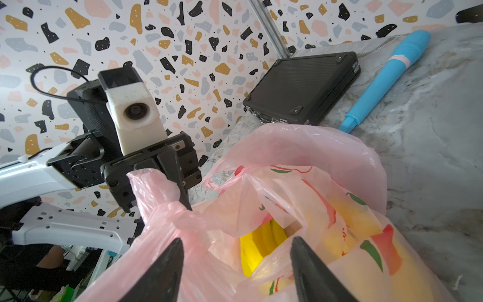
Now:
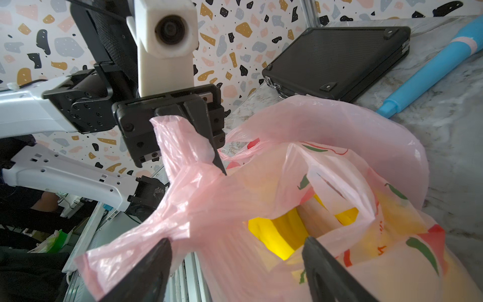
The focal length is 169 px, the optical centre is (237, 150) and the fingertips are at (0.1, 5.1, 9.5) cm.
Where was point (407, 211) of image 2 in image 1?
[367, 215]
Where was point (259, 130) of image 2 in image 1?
[241, 159]
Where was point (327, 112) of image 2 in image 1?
[293, 135]
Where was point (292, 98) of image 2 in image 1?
[263, 127]
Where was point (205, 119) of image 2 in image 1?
[175, 166]
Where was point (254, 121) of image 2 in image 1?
[235, 151]
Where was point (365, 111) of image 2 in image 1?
[324, 130]
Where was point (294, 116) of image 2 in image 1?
[268, 142]
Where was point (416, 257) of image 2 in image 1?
[365, 258]
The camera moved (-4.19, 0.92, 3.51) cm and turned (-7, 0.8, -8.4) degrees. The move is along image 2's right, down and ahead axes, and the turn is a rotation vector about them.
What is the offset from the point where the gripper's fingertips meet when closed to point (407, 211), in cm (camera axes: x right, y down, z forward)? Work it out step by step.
Match in image 1: (367, 215)
Lens distortion: small
Corrected for the turn = (367, 215) rotated by (7, -0.8, 8.4) degrees = (349, 209)
Shift in x = 349 - 407 = -58 px
Pixels from centre = 349 - 237 = 112 px
Depth = (focal length · move right - pixels from centre · move ahead) / shift = (169 · (-4.19) - 112 · 3.51) / (-58) = (-708.11 - 393.12) / (-58) = -1101.23 / (-58) = 19.0 cm
Right of the camera ≈ 19.1 cm
Down from the camera ≈ 6.4 cm
From the fingertips = (right, down, depth) - fingertips = (19.1, 6.4, 19.0) - (0.1, 5.1, 9.5) = (19.0, 1.3, 9.5) cm
Is that point where the fingertips would close? no
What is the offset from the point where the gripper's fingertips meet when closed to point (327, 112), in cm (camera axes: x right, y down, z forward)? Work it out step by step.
Match in image 1: (293, 135)
Lens distortion: small
Corrected for the turn = (293, 135) rotated by (7, -0.8, 8.4) degrees = (294, 122)
Shift in x = 294 - 327 = -33 px
Pixels from centre = 294 - 237 = 57 px
Depth = (focal length · move right - pixels from centre · move ahead) / shift = (169 · (-4.19) - 57 · 3.51) / (-33) = (-708.11 - 200.07) / (-33) = -908.18 / (-33) = 27.5 cm
Right of the camera ≈ 14.6 cm
Down from the camera ≈ -5.7 cm
From the fingertips = (right, down, depth) - fingertips = (14.6, -5.7, 27.5) - (0.1, 5.1, 9.5) = (14.5, -10.8, 18.0) cm
Is that point where the fingertips would close? no
